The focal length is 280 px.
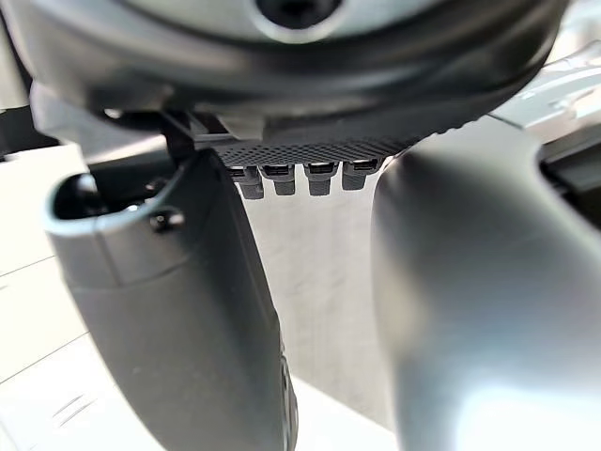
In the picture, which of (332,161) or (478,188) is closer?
(332,161)

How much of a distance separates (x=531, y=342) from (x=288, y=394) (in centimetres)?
12.7

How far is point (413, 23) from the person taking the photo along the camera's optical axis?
39 millimetres

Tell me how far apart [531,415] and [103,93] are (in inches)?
7.83

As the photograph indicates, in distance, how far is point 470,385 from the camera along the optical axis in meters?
0.15

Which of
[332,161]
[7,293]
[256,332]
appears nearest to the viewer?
[256,332]

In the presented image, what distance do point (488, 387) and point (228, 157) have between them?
0.17 metres

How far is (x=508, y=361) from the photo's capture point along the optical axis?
5.51 inches

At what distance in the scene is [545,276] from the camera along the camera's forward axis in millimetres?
141

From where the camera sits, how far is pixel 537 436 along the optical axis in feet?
0.44

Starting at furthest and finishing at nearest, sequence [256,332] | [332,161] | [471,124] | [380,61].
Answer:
[471,124]
[332,161]
[256,332]
[380,61]

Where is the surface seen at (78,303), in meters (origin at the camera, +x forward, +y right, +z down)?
(0.046, -0.037, 0.012)

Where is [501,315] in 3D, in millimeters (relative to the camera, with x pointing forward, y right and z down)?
(145, 100, 43)

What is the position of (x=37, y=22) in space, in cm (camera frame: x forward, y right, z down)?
(3.6, -3.6, -2.8)

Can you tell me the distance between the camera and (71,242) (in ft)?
0.14

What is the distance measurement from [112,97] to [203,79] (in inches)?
0.59

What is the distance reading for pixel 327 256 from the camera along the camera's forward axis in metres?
0.77

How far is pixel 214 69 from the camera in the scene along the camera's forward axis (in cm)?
4.1

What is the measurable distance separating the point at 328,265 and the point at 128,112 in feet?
2.43

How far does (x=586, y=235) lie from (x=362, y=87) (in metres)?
0.16

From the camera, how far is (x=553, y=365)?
0.13 m

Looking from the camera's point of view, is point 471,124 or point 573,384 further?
point 471,124

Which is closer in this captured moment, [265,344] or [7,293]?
[265,344]
